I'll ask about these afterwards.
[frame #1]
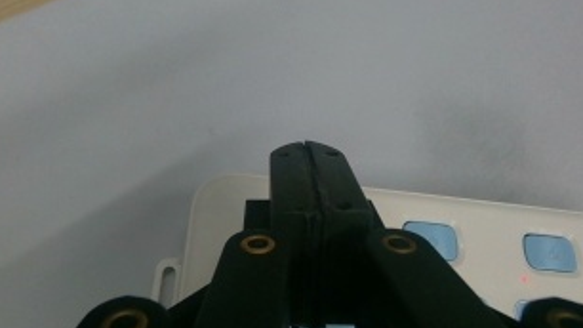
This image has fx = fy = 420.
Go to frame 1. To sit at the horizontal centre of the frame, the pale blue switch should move left.
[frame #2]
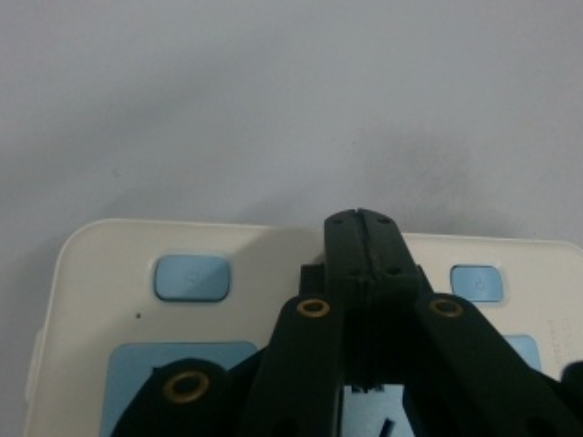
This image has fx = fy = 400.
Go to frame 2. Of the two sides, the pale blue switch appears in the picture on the left.
